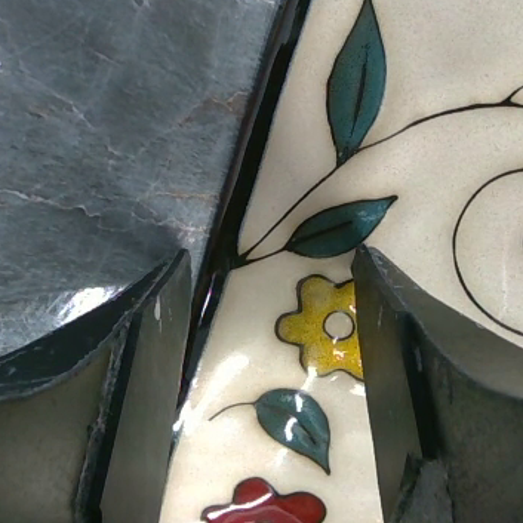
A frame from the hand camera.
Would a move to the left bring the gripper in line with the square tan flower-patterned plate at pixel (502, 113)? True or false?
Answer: False
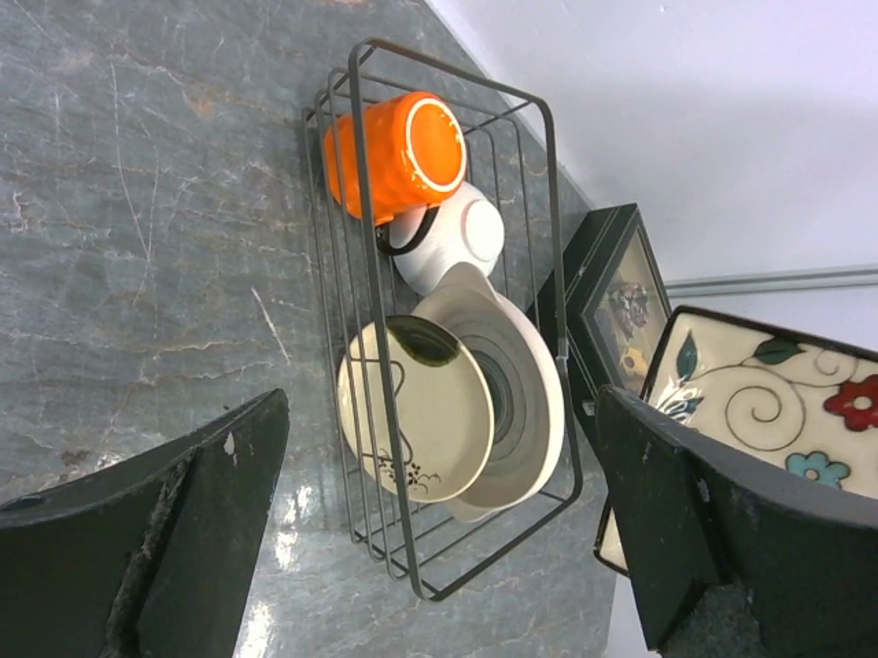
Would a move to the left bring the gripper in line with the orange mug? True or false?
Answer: True
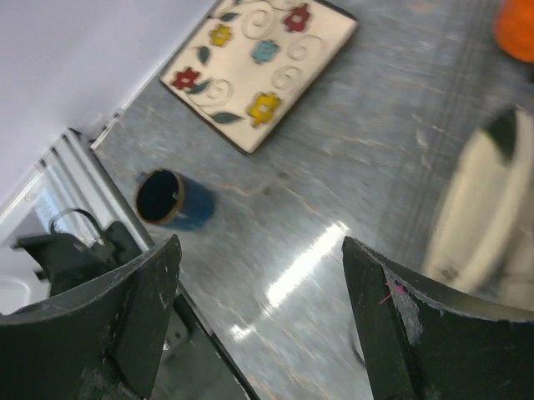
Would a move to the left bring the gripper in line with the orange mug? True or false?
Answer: False
